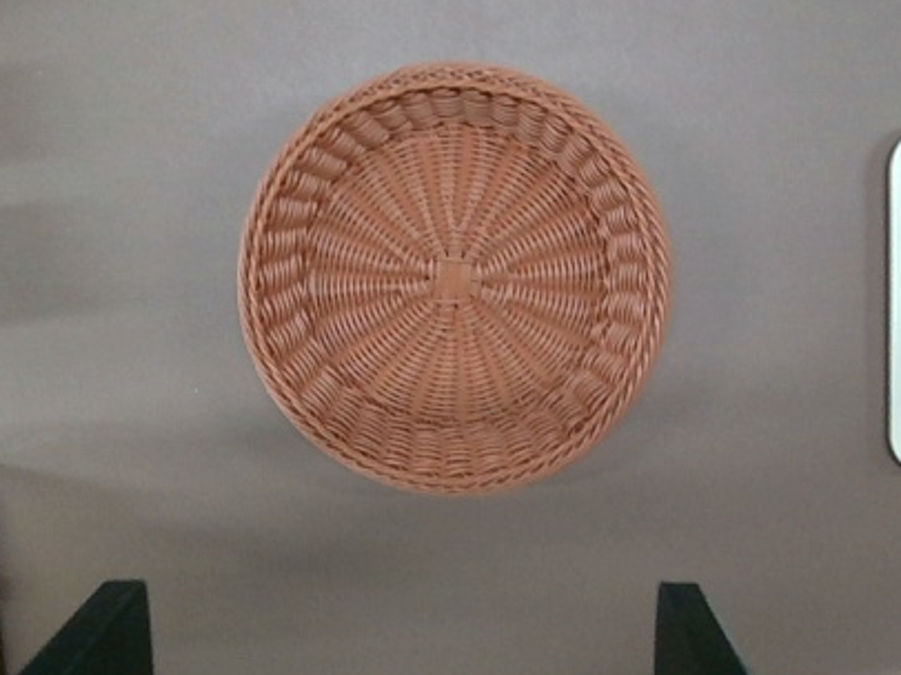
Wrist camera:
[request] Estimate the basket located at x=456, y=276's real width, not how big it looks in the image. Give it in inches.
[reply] 11.4 inches, roughly.
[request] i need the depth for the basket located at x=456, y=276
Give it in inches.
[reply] It's roughly 24.6 inches from the lens.
